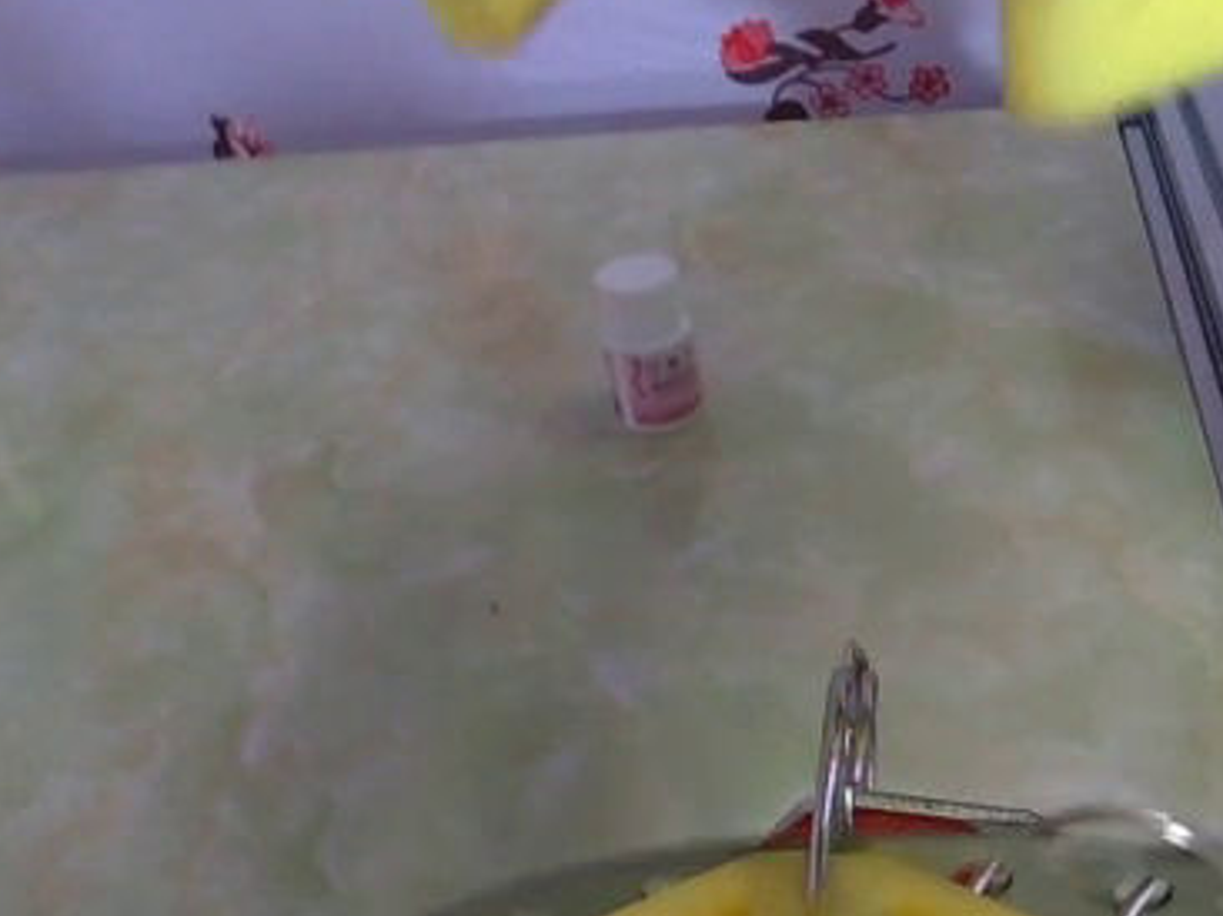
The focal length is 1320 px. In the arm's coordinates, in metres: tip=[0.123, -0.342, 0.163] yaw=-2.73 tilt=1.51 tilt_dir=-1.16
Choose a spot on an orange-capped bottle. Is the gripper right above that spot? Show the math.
Orange-capped bottle: at (639, 339)
Going straight down, the gripper lands: below the picture
Gap right in the picture ≈ -0.068 m
Gap up in the picture ≈ 0.286 m
Picture right, in the arm's axes = (cos(yaw), sin(yaw)) = (cos(-2.73), sin(-2.73)) = (-0.916, -0.400)
Picture up, in the arm's axes = (-sin(yaw), cos(yaw)) = (0.400, -0.916)
Move = gap right × picture right + gap up × picture up = -0.068 × (-0.916, -0.400) + 0.286 × (0.400, -0.916) = (0.177, -0.235) m
Goal = tip + move = (0.123, -0.342) + (0.177, -0.235) = (0.300, -0.577) m
Distance to move = √(0.177² + (-0.235)²) = 0.294 m
Lined up (within 0.02 m)? 0.294 ≥ 0.02, so no
